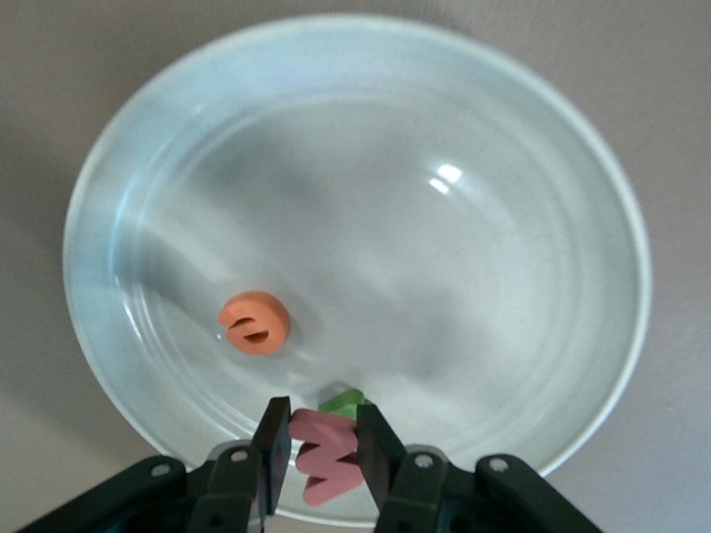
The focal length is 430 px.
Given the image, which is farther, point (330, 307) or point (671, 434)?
point (671, 434)

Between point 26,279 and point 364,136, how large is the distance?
0.510ft

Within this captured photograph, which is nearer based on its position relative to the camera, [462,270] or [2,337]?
[462,270]

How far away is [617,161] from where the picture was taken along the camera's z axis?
14.5cm

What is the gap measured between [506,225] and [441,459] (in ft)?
0.27

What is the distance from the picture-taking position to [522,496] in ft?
0.32

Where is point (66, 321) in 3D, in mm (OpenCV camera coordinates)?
(-129, 23, 188)

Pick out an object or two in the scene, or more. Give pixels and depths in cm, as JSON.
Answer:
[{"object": "green letter", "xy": [347, 403], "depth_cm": 18.3}]

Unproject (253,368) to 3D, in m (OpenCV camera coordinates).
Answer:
(-0.045, 0.043, 0.184)

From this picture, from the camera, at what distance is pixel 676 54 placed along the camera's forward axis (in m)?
0.13

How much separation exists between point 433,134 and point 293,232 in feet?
0.20

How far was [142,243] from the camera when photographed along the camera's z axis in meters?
0.16

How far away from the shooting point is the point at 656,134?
0.462ft

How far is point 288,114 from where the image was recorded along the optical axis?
0.453 feet

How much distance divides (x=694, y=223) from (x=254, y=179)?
0.16 m

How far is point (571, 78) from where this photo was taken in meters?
0.14

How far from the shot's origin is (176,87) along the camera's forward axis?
4.84 inches

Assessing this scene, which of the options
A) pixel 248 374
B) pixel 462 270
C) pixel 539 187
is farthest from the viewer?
pixel 248 374
